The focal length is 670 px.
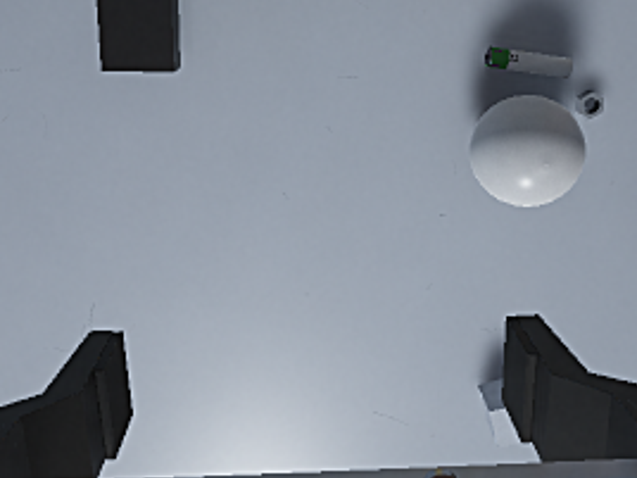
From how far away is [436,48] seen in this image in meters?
0.347

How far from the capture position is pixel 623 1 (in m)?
0.341

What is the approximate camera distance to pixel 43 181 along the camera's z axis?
37.0 cm

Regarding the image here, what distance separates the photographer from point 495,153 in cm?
32.3

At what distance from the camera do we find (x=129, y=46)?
0.324 meters

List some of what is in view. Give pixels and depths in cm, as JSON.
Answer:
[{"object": "nut", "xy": [597, 103], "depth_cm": 35.8}, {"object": "ball", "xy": [526, 151], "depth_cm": 31.5}, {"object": "battery", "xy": [528, 63], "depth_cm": 34.2}, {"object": "block", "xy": [139, 27], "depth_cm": 32.1}]

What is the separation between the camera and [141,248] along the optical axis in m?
0.387

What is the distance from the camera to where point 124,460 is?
444 mm

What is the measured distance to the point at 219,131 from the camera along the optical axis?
362 mm
